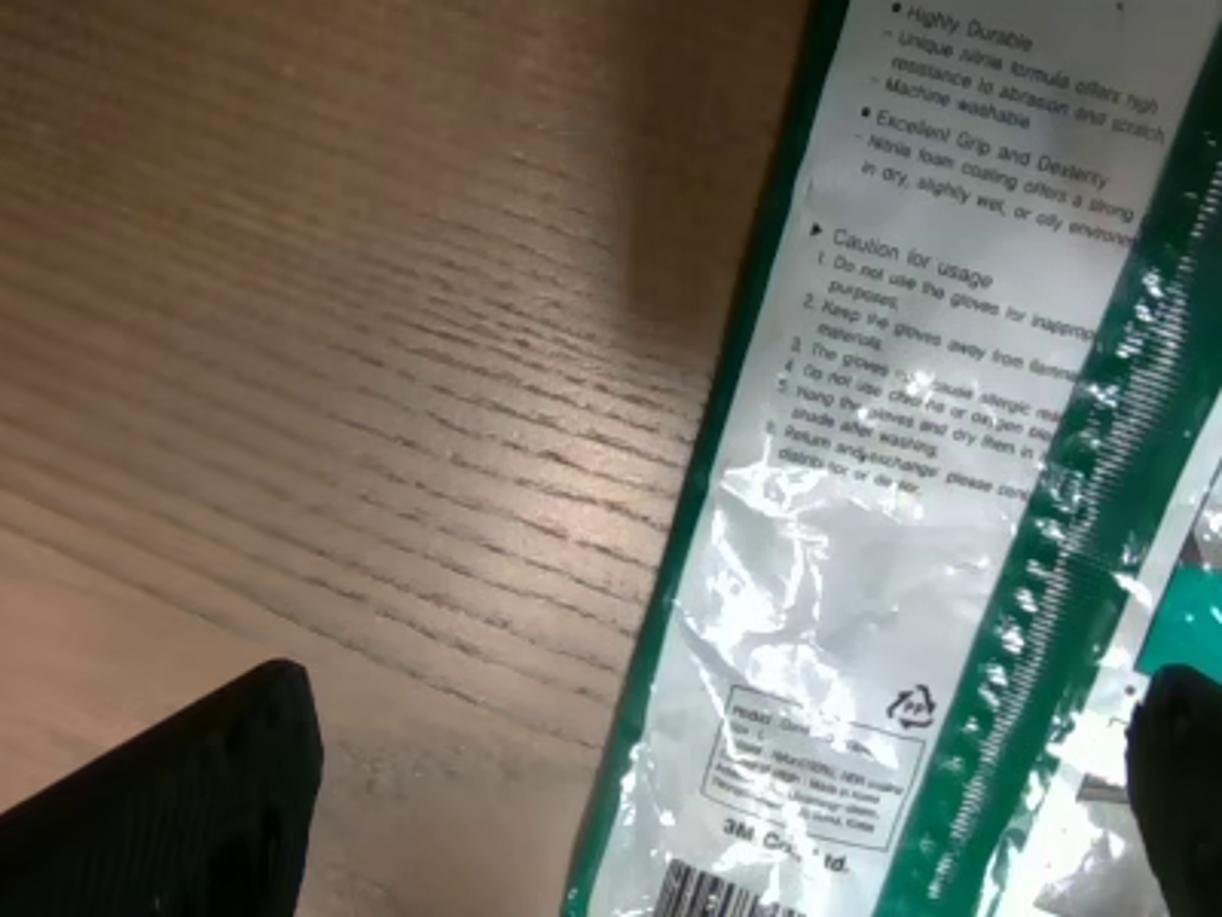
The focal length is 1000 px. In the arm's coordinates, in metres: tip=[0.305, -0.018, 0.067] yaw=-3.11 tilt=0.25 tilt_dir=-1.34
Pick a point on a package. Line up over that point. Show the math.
Package: at (1214, 276)
Spot straight below the gripper: (734, 491)
Error right in the picture ≈ 0.069 m
Error up in the picture ≈ 0.037 m
Picture right, in the arm's axes = (cos(yaw), sin(yaw)) = (cos(-3.11), sin(-3.11)) = (-1.000, -0.032)
Picture up, in the arm's axes = (-sin(yaw), cos(yaw)) = (0.032, -1.000)
Move = error right × picture right + error up × picture up = 0.069 × (-1.000, -0.032) + 0.037 × (0.032, -1.000) = (-0.068, -0.039) m
Target = tip + move = (0.305, -0.018) + (-0.068, -0.039) = (0.237, -0.057) m
Length of the move = √((-0.068)² + (-0.039)²) = 0.078 m
Lined up before moving (within 0.02 m)? 0.078 ≥ 0.02, so no
